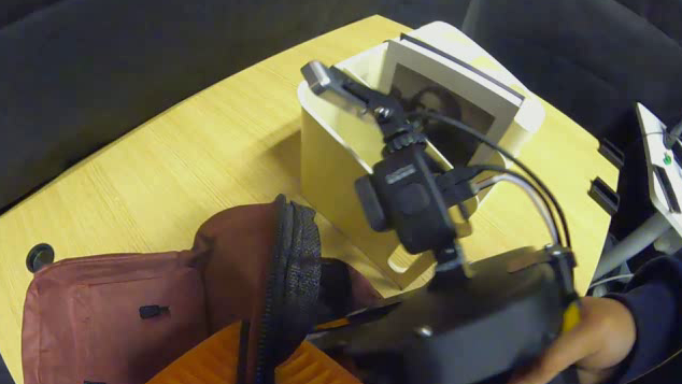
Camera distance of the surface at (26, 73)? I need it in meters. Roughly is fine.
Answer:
0.24 m
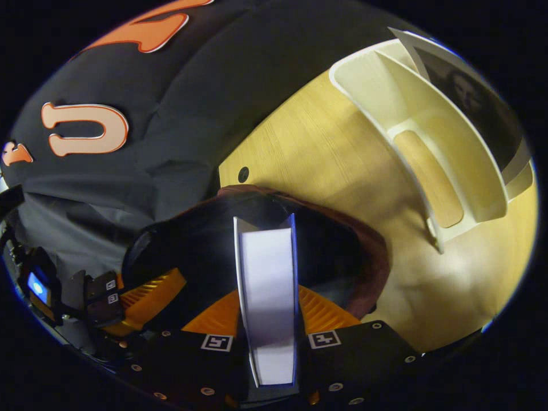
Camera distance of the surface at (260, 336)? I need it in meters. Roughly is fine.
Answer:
0.09 m
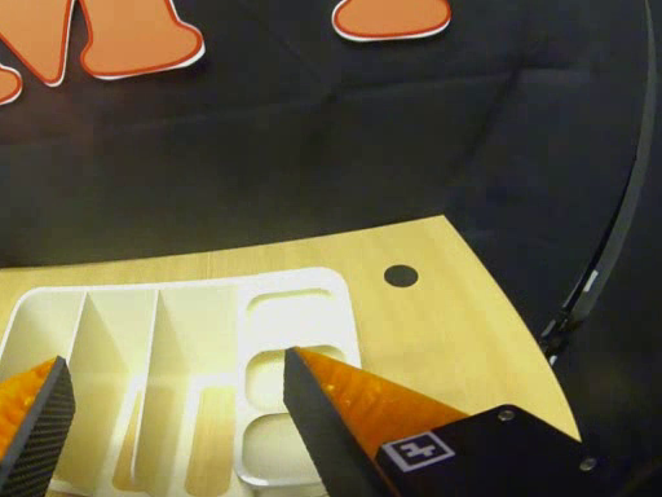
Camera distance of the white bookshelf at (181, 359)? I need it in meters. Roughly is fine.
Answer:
0.43 m
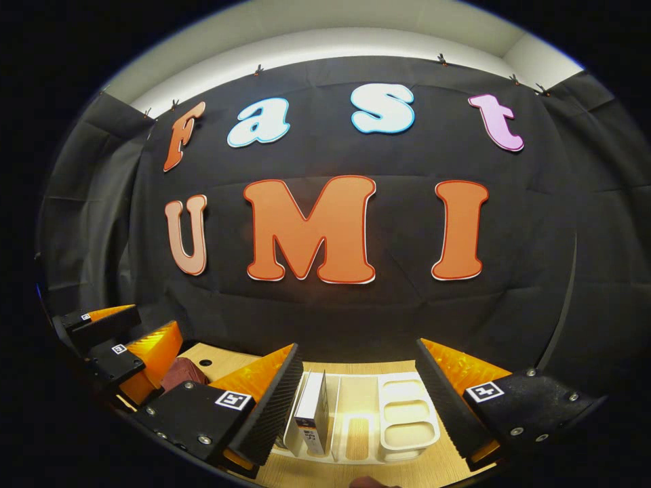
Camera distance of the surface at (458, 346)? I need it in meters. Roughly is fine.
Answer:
0.18 m
